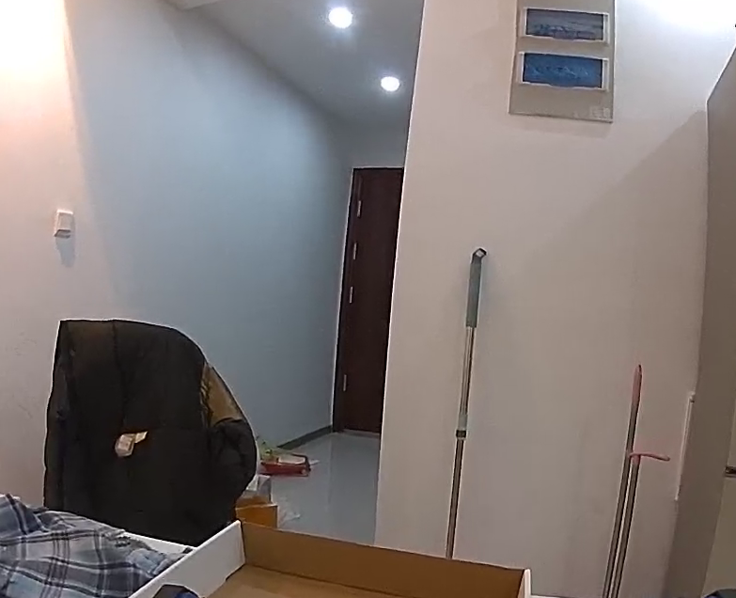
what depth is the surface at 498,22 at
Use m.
The surface at 498,22 lies at roughly 1.794 m from the camera.
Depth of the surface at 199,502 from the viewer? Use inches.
The camera sees the surface at 199,502 at a depth of 59.6 in.
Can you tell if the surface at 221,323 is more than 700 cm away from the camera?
nope
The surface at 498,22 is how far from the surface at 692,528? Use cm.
As the crow flies, the surface at 692,528 to the surface at 498,22 is 169.6 cm.
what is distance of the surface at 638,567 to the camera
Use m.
Measured from the camera, the surface at 638,567 is 1.475 m away.
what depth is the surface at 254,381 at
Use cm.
From where the picture was taken, the surface at 254,381 is about 354.0 cm away.
